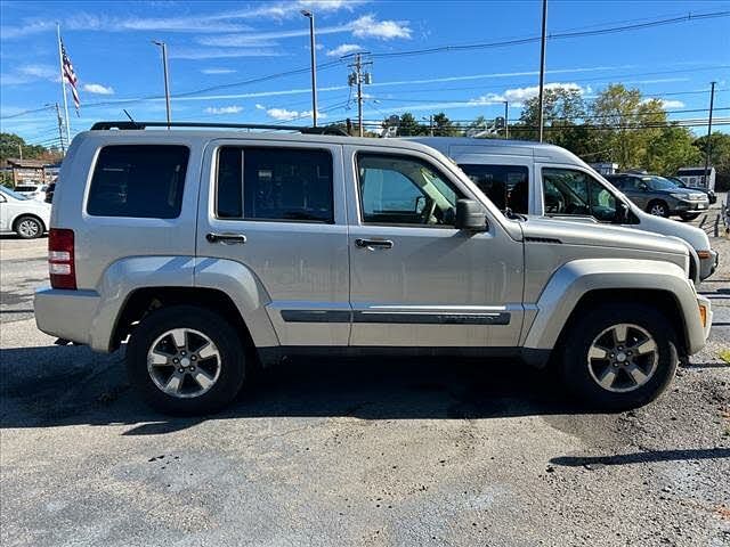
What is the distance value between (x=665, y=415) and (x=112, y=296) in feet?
13.1

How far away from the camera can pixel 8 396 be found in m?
4.55

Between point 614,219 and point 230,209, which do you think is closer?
point 230,209

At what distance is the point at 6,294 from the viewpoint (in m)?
8.66

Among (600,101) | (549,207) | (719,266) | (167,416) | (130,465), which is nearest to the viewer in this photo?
(130,465)

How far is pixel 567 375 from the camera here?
4.03 m

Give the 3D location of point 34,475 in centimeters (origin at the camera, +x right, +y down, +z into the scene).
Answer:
(-197, 121, 332)

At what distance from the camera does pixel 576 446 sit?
356cm

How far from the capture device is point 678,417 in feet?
13.0

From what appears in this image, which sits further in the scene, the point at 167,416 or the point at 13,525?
the point at 167,416

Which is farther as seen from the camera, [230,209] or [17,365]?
[17,365]

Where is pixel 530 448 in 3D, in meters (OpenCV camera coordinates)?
(1.06, 1.11, 3.54)

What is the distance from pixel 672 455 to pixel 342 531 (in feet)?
6.97

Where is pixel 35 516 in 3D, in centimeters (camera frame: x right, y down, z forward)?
(-172, 127, 291)

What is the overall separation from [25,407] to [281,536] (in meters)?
2.76

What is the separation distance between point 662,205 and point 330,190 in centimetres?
2045

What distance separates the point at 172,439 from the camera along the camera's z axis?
3740mm

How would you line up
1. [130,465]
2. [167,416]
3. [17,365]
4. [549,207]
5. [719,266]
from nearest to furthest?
[130,465], [167,416], [17,365], [549,207], [719,266]

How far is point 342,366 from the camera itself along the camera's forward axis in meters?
5.12

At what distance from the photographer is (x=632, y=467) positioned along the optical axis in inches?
129

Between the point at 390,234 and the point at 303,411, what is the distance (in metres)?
1.48

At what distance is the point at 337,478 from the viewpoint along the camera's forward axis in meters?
3.23

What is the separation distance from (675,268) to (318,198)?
2583 mm
